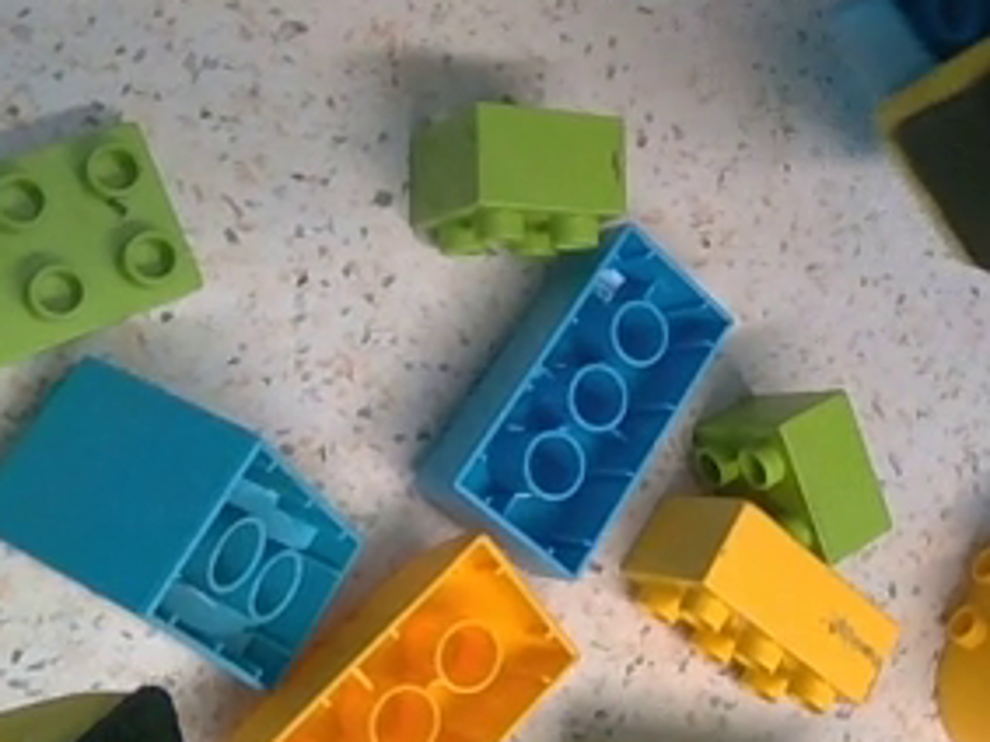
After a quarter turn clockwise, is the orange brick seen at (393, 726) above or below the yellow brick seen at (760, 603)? above
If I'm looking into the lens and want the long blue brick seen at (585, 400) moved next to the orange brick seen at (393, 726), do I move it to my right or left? right
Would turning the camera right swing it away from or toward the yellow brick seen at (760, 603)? toward
